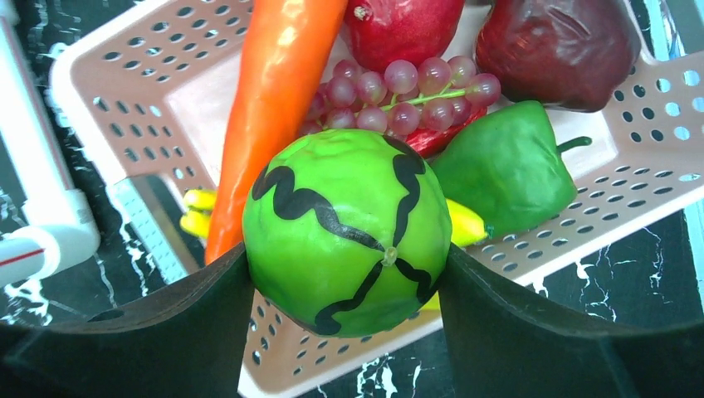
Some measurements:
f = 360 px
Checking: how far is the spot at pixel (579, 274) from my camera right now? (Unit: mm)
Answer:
270
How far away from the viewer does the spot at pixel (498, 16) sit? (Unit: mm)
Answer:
191
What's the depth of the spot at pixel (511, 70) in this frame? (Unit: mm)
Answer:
193
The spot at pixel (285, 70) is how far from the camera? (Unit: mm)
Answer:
165
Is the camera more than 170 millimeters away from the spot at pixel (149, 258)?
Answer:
Yes.
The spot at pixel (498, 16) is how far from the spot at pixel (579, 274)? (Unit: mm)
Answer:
197
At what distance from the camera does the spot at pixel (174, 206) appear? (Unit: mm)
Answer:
205
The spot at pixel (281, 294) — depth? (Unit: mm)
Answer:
90
